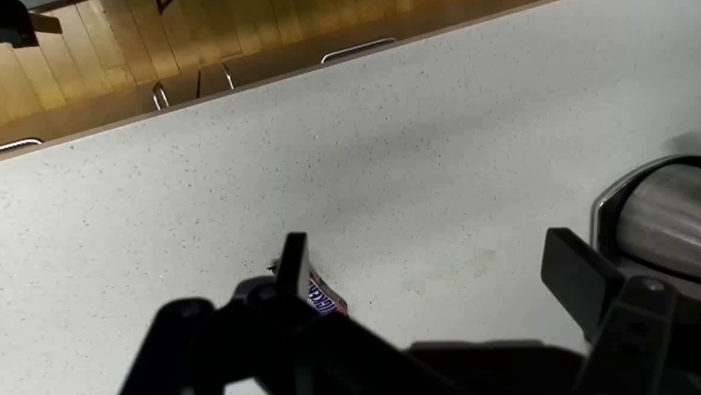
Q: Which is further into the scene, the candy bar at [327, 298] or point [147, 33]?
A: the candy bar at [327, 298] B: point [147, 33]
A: B
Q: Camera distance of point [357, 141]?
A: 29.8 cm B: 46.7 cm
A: B
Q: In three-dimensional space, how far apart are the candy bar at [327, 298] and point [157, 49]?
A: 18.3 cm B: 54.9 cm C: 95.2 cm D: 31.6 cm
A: C
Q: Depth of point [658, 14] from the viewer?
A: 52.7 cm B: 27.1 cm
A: A
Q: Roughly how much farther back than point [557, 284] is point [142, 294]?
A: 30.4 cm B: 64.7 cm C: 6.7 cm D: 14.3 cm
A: A
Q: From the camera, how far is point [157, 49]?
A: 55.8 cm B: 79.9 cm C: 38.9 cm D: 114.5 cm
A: D
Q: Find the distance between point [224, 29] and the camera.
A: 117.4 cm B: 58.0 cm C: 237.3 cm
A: A
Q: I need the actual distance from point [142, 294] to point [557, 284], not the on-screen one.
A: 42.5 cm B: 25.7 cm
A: A
